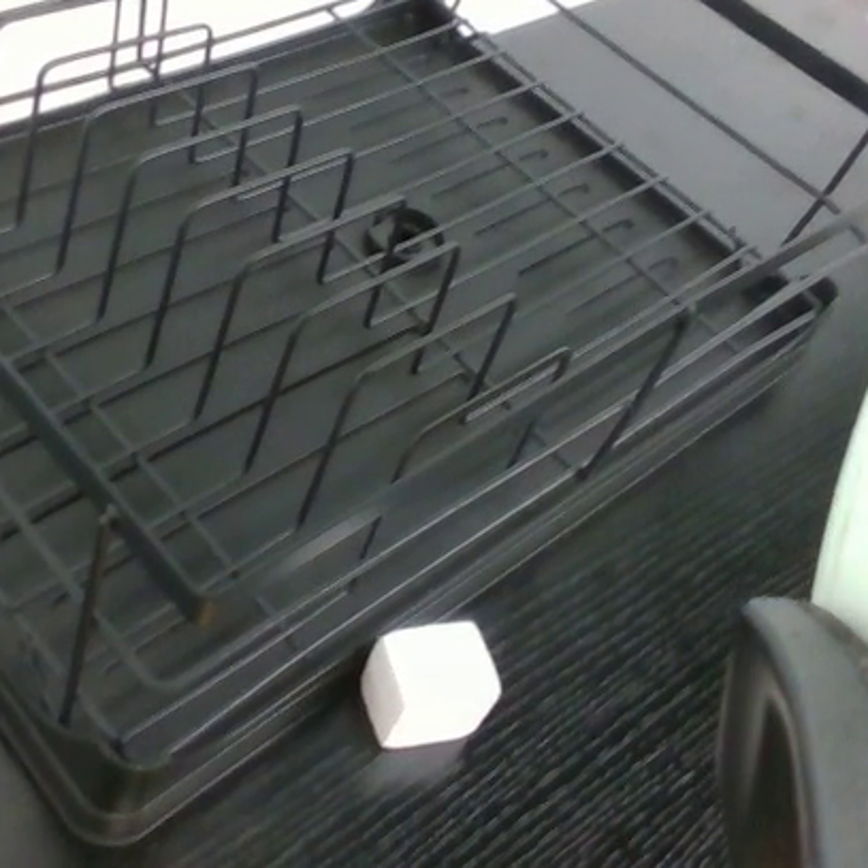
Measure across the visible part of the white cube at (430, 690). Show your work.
Physical span ~ 4.0 cm
Edges: (421, 628), (439, 741)
Apparent span = sqrt((439 - 421)**2 + (741 - 628)**2) = 114 px
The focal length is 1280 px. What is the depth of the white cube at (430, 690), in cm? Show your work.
Distance from the camera = focal length * physical span / apparent span = 1280 * 4.0 / 114 = 44.9 cm
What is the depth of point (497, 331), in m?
0.582
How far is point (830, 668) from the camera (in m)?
0.112
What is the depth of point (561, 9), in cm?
79.7
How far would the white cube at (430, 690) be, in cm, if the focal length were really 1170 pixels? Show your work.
Distance from the camera = focal length * physical span / apparent span = 1170 * 4.0 / 114 = 41.1 cm
